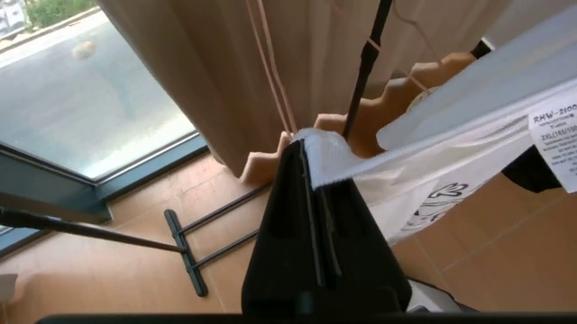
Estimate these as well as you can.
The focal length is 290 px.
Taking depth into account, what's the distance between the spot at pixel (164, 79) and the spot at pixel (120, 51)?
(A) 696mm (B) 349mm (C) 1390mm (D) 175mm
B
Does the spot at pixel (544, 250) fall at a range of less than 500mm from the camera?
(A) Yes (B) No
B
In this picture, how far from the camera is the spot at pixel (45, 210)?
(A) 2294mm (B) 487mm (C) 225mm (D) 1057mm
D
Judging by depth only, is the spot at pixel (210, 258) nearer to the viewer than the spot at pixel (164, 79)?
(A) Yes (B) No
B
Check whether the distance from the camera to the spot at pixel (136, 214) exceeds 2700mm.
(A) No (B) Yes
A
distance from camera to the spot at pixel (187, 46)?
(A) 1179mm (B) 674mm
B
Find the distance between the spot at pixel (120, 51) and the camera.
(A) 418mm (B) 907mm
B
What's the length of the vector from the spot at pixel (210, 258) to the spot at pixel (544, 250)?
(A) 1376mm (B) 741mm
A
